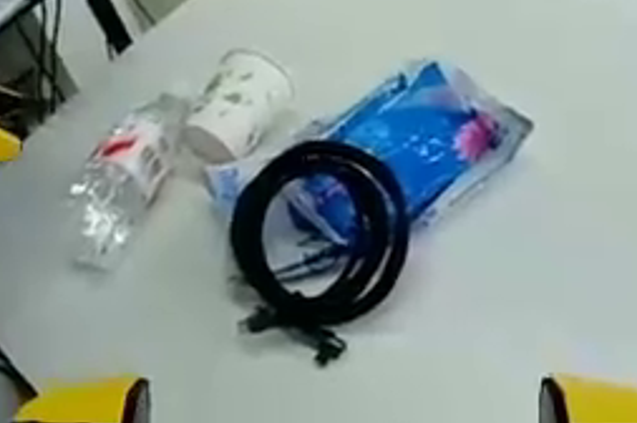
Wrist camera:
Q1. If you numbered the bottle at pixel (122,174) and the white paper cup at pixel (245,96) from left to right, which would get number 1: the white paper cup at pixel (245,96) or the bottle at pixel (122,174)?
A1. the bottle

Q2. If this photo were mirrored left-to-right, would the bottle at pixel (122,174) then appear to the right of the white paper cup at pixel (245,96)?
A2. yes

